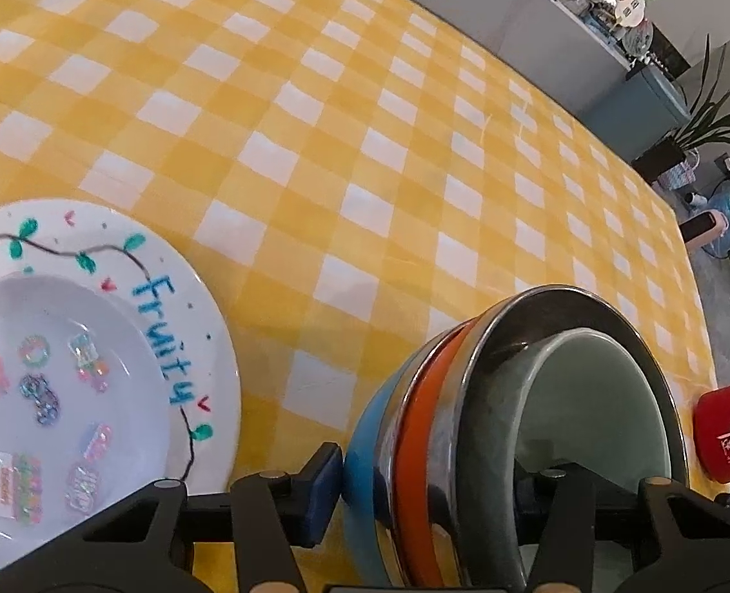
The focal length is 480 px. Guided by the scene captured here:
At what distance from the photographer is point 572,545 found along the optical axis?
0.065 meters

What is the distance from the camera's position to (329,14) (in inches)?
13.10

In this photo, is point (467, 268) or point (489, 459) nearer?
point (489, 459)

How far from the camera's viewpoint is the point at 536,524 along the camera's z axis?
0.095 m

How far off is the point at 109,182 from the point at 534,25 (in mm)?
1547

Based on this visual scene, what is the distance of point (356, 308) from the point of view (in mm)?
222

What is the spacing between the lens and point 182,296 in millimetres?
164

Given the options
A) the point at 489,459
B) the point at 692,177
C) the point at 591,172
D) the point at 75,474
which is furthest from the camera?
the point at 692,177

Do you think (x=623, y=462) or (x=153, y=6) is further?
(x=153, y=6)

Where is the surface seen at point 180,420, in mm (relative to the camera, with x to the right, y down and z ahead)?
(-62, 39, 147)

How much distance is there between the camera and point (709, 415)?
0.331 metres

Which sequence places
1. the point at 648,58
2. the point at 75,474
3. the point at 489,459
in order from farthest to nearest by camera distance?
the point at 648,58
the point at 75,474
the point at 489,459

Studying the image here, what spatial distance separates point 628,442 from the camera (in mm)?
146

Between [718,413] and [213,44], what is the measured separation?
0.475m

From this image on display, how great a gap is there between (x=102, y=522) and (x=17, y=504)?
2.77 inches

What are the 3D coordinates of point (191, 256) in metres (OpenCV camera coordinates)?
(-0.073, -0.017, 0.192)

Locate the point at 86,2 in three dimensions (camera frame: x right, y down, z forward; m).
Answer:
(-0.179, -0.186, 0.221)

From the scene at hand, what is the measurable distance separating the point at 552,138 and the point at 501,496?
1.387 feet

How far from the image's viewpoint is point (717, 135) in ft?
4.695

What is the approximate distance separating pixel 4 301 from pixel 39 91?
12.3 centimetres

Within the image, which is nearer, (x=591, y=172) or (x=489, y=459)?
(x=489, y=459)

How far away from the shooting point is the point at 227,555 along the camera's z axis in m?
0.147

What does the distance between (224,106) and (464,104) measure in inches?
8.18
